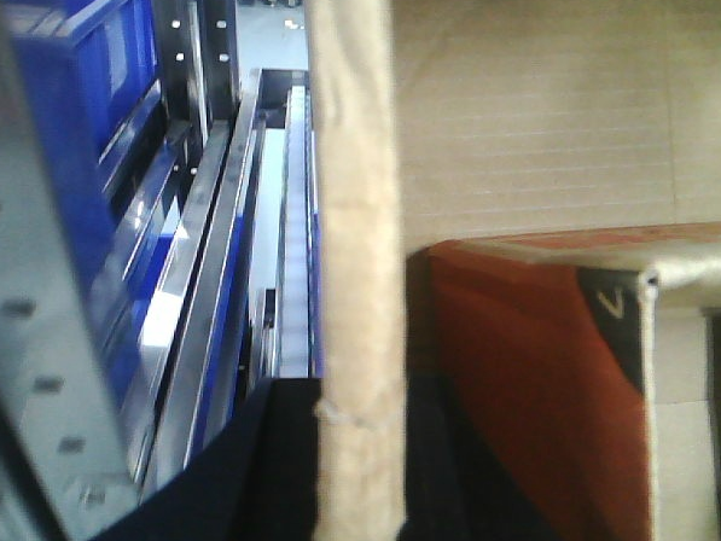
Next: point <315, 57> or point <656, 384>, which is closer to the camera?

Point <315, 57>

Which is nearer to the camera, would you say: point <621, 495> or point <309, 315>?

Point <621, 495>

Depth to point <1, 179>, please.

21.5 centimeters

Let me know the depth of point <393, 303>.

7.0 centimeters

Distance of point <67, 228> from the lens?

24.2 centimeters

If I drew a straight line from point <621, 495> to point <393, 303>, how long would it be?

8.2 centimeters

